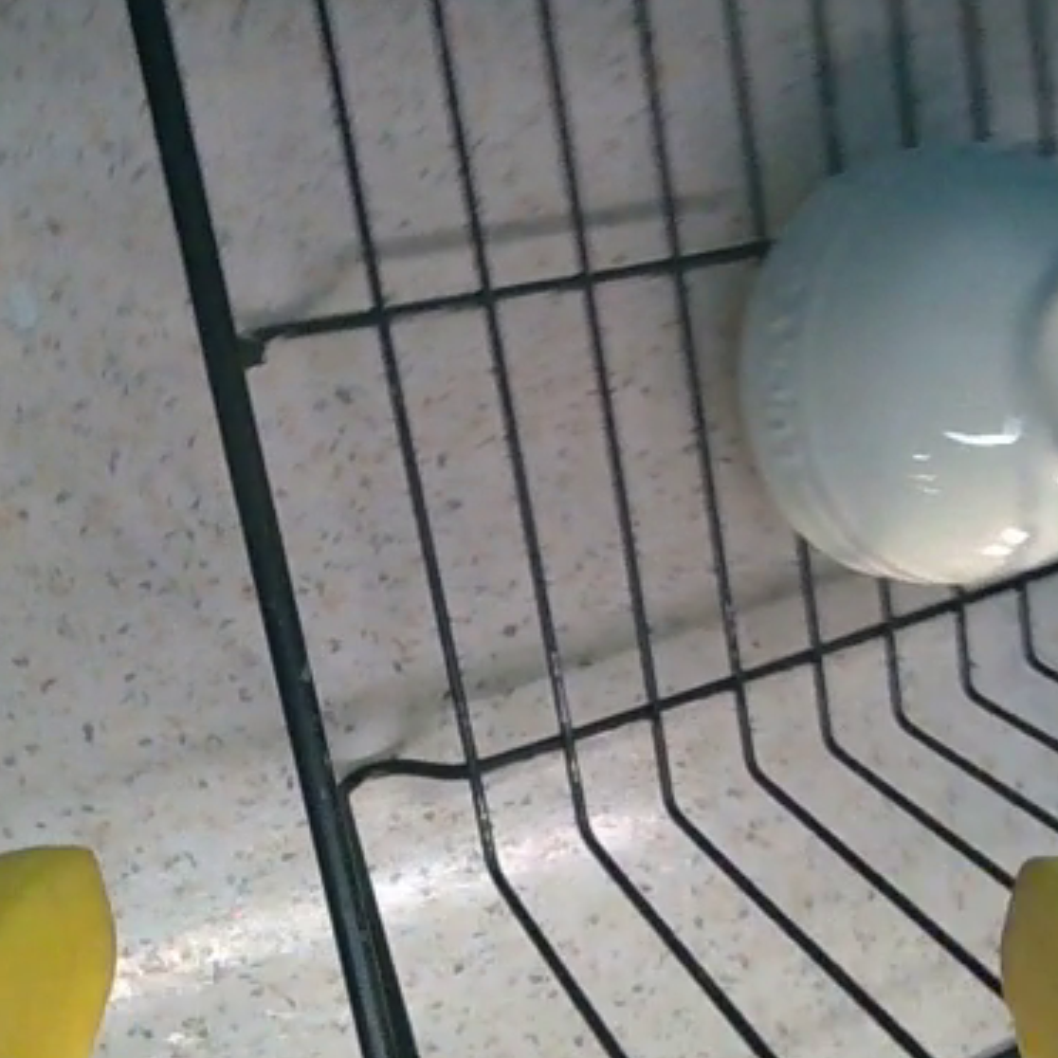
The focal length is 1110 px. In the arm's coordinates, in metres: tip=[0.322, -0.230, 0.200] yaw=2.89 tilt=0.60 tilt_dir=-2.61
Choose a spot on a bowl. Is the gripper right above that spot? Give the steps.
Bowl: at (965, 337)
Where the gripper would land: (217, 609)
Offset right in the picture ~ 0.144 m
Offset up in the picture ~ 0.062 m
Picture right, in the arm's axes = (cos(yaw), sin(yaw)) = (cos(2.89), sin(2.89)) = (-0.969, 0.249)
Picture up, in the arm's axes = (-sin(yaw), cos(yaw)) = (-0.249, -0.969)
Move = offset right * picture right + offset up * picture up = 0.144 * (-0.969, 0.249) + 0.062 * (-0.249, -0.969) = (-0.155, -0.024) m
Target = tip + move = (0.322, -0.230) + (-0.155, -0.024) = (0.167, -0.254) m
Length of the move = sqrt((-0.155)**2 + (-0.024)**2) = 0.157 m
Lined up (within 0.02 m)? 0.157 >= 0.02, so no
